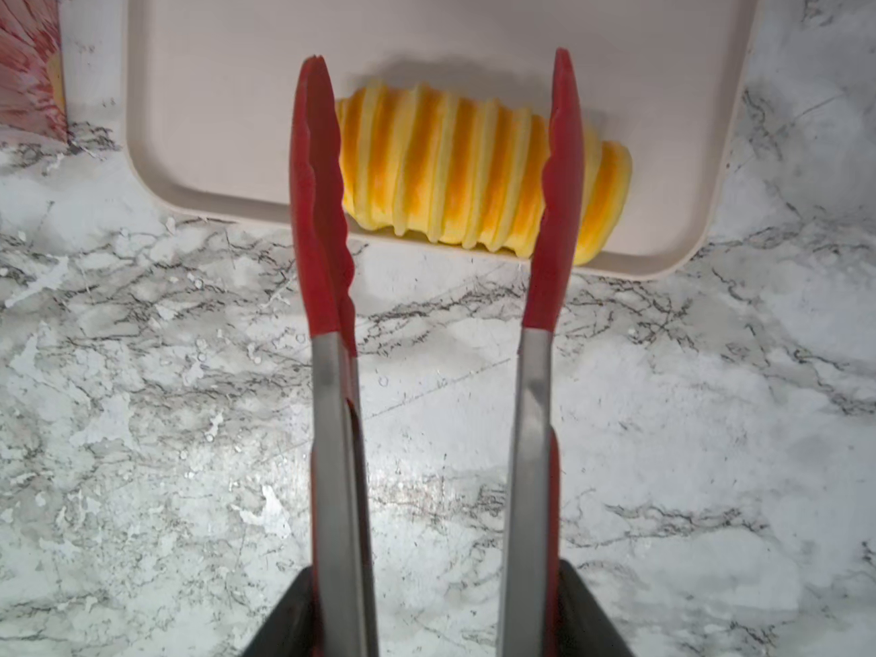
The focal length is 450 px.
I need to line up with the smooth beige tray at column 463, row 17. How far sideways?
right 1.4cm
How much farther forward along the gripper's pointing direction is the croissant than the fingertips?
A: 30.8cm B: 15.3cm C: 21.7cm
B
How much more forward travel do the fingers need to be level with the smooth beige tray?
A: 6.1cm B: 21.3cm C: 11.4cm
B
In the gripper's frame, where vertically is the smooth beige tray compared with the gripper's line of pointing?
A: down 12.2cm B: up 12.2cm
B
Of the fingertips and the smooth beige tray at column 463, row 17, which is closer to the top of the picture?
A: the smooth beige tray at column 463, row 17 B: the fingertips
A
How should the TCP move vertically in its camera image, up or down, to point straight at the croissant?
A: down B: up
B
